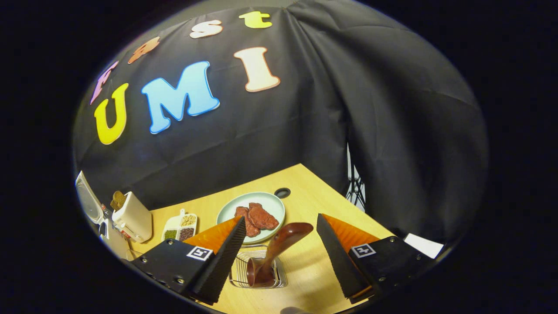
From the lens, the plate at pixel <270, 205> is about 0.37 meters away.
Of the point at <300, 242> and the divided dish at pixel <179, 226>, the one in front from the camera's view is the point at <300, 242>.
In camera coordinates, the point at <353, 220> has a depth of 0.28 meters.
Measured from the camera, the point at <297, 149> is 0.68 meters away.
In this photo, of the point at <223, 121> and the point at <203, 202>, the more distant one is the point at <223, 121>.
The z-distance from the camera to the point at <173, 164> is 0.50 meters.
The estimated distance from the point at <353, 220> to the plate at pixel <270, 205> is 0.22 meters.
